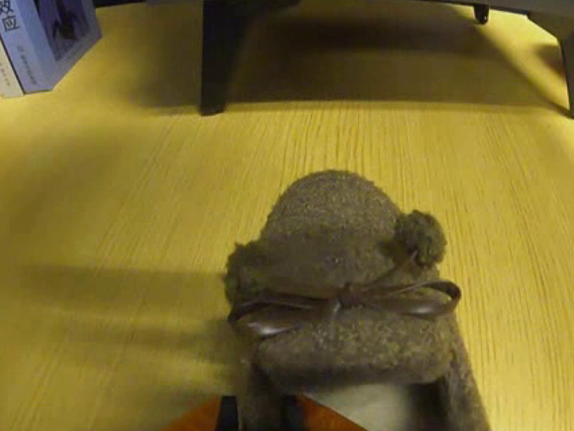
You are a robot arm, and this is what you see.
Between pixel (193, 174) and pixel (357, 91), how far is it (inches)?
6.5 inches
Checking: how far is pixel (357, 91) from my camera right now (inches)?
13.9 inches
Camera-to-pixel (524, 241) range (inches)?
9.4 inches
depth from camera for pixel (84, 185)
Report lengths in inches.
11.0 inches
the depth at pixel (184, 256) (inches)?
9.3 inches
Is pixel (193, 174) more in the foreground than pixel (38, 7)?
yes
